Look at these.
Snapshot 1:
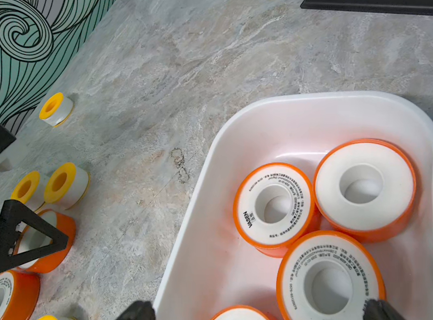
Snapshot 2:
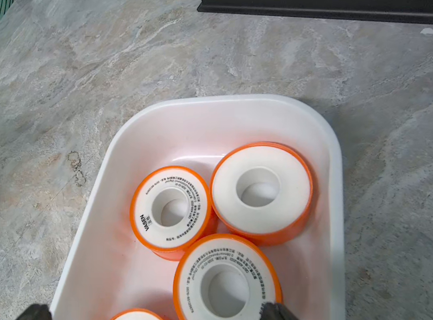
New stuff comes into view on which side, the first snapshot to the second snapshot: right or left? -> Right
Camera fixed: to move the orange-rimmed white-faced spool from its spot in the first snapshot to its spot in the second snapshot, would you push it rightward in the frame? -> No
